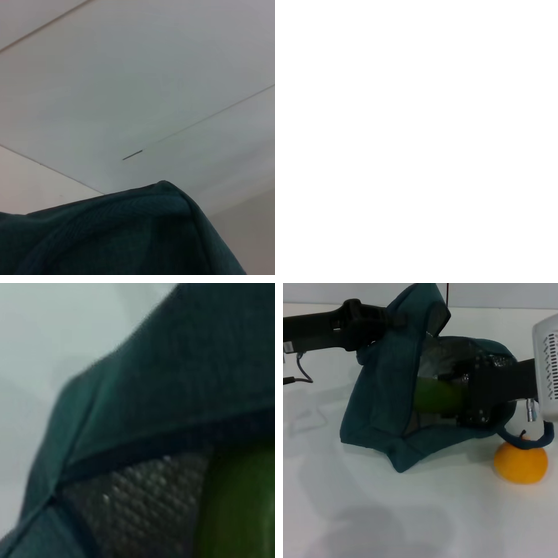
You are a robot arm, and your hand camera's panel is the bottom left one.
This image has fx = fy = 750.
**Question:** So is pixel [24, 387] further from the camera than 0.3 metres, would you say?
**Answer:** yep

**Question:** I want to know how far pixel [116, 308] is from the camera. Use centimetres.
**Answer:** around 50.7 centimetres

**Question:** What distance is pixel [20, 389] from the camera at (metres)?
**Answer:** around 0.401 metres

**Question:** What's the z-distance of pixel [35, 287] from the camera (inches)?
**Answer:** around 18.6 inches

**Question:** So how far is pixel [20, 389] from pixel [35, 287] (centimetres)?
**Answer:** around 9.9 centimetres

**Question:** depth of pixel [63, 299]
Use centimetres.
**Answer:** around 48.0 centimetres

